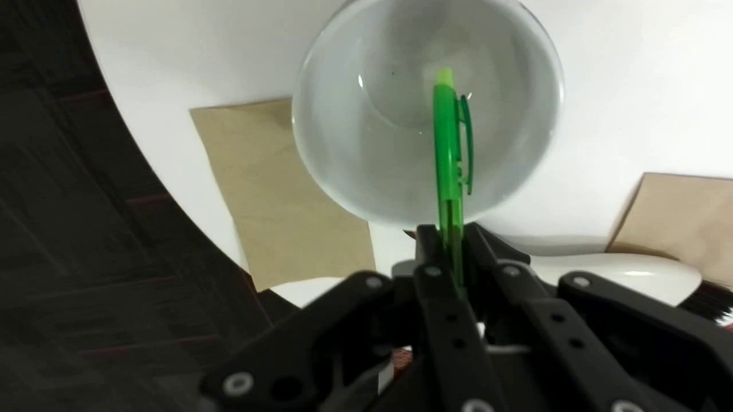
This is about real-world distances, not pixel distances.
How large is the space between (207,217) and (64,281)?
1467mm

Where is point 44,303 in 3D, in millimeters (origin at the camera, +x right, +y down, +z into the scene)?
(-1172, 345, 1514)

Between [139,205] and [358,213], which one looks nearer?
[358,213]

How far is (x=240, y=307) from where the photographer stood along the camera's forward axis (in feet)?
4.845

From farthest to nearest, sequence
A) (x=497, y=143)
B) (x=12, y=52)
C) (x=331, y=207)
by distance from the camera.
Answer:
(x=12, y=52)
(x=331, y=207)
(x=497, y=143)

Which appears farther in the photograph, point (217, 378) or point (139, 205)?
point (139, 205)

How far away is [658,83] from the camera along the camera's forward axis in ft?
0.845

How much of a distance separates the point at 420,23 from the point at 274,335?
197 millimetres

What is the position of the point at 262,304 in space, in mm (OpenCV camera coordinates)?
(-374, 335, 1462)

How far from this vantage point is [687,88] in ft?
0.848

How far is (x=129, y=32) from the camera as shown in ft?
0.813

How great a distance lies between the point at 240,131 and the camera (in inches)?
10.97

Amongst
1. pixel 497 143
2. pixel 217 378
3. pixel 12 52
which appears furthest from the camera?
pixel 12 52

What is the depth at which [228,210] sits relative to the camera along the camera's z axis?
321mm

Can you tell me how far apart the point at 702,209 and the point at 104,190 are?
134.7 centimetres

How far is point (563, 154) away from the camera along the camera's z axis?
0.289 m

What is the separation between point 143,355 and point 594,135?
1868mm

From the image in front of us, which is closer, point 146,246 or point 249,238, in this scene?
point 249,238

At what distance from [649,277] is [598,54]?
173mm

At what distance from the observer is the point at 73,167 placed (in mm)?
1165

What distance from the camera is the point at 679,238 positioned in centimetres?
32.0

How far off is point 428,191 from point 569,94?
0.392 ft

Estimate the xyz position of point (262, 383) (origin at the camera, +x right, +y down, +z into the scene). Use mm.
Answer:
(-21, 35, 83)
